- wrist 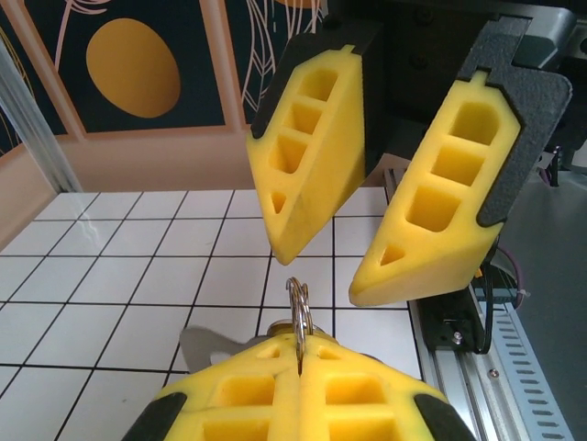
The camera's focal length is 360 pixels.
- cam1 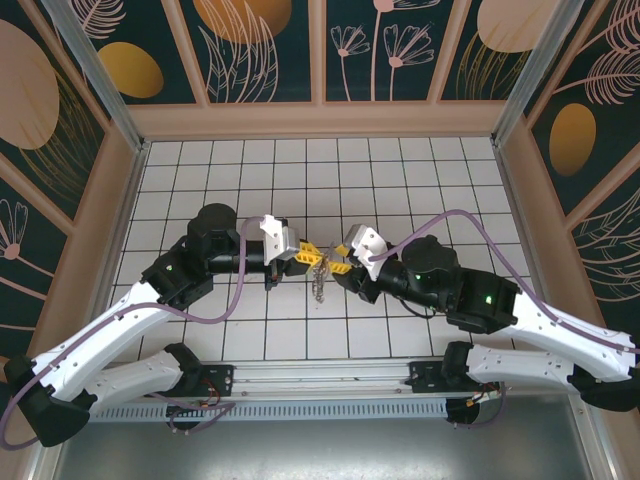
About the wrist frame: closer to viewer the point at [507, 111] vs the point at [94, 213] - the point at [507, 111]
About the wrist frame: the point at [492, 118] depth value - 9.1 cm
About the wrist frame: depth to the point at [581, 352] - 41.6 cm
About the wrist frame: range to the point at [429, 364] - 42.2 cm
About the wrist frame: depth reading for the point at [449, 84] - 12.2 cm
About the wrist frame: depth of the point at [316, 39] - 11.5 cm
